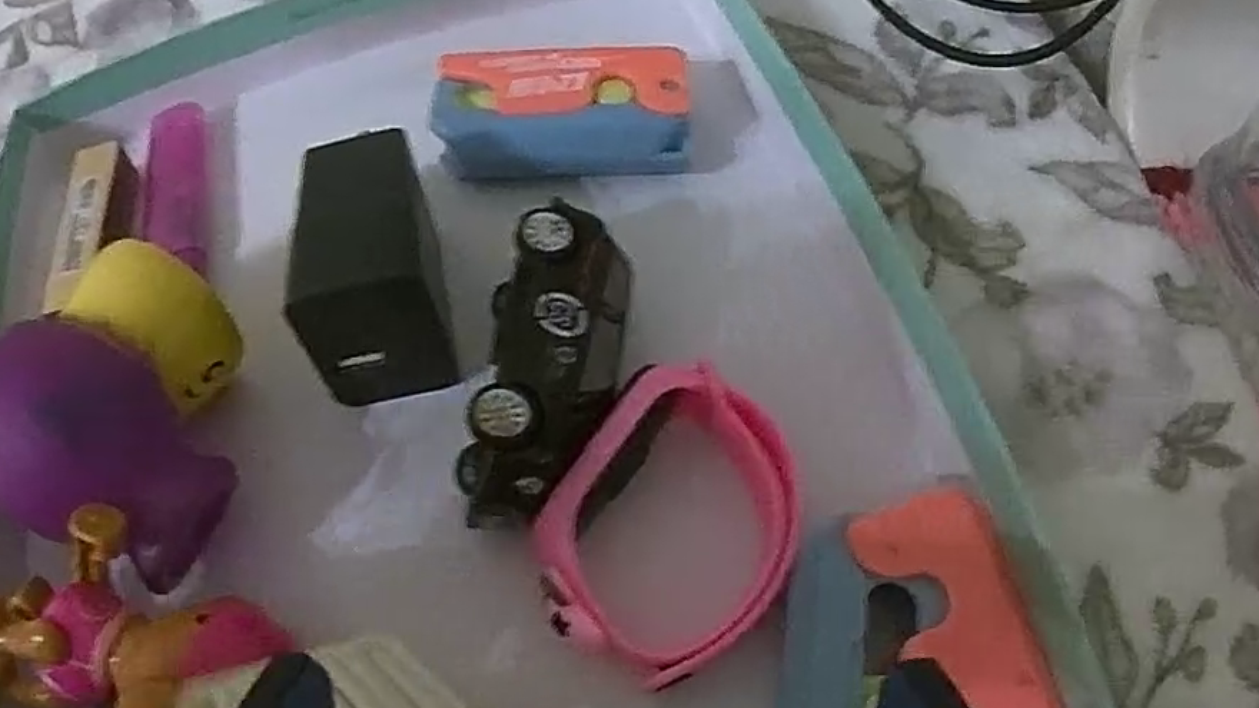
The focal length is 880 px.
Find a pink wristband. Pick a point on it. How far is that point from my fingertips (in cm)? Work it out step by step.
Where the fingertips would meet: pixel (603, 670), depth: about 12.9 cm
Pink wristband: pixel (696, 391), depth: about 18.1 cm
Forward = object depth - fingertip depth = 18.1 - 12.9 = 5.2 cm
Right of the fingertips: about 1.9 cm
Down from the fingertips: about -4.4 cm
Total distance = sqrt(forward^2 + right^2 + down^2) = sqrt(5.2^2 + 1.9^2 + (-4.4)^2) = 7.1 cm
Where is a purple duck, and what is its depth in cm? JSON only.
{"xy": [60, 422], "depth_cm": 15.0}
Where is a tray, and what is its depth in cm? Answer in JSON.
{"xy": [767, 255], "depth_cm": 21.3}
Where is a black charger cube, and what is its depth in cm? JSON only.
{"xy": [369, 319], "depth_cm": 17.7}
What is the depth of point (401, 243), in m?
0.173
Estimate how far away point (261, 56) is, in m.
0.250
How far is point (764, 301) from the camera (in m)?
0.207
